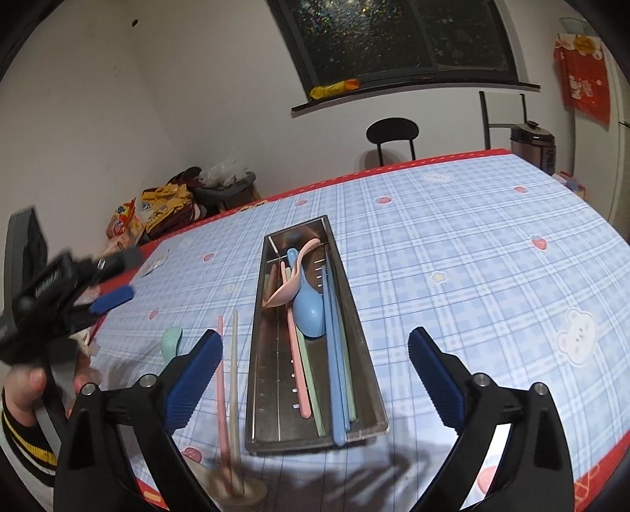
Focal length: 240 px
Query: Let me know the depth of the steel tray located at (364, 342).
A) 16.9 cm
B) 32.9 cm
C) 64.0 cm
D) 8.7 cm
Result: A)
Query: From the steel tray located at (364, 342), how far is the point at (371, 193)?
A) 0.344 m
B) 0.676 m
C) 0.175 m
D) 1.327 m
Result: A)
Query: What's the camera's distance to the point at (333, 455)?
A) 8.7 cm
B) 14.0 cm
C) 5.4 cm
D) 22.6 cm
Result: B)
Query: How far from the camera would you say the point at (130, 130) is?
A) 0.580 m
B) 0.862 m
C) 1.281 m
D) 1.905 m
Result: B)
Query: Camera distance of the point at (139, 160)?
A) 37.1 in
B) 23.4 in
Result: A)
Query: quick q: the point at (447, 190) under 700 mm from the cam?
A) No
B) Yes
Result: B)
